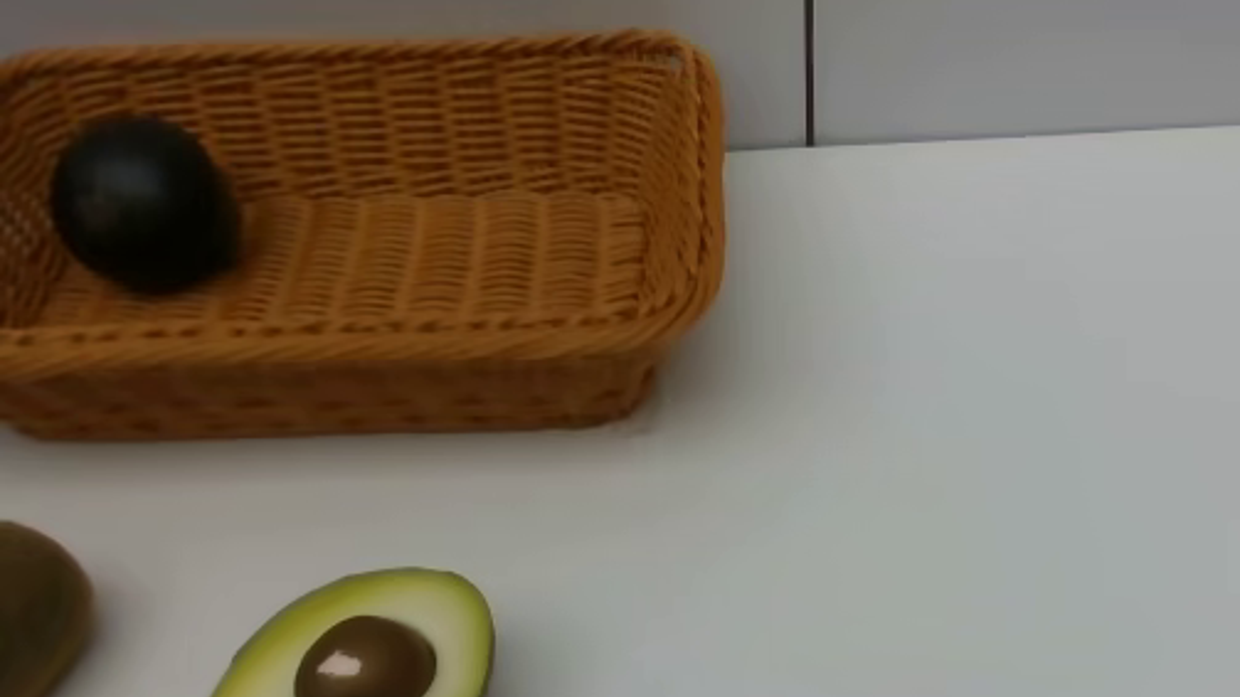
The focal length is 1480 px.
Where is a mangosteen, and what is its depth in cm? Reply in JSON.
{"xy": [144, 200], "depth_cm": 57.8}
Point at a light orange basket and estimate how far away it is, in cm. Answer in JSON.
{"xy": [373, 385], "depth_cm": 51.2}
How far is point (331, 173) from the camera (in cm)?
64.1
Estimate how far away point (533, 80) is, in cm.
61.4
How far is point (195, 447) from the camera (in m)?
0.550
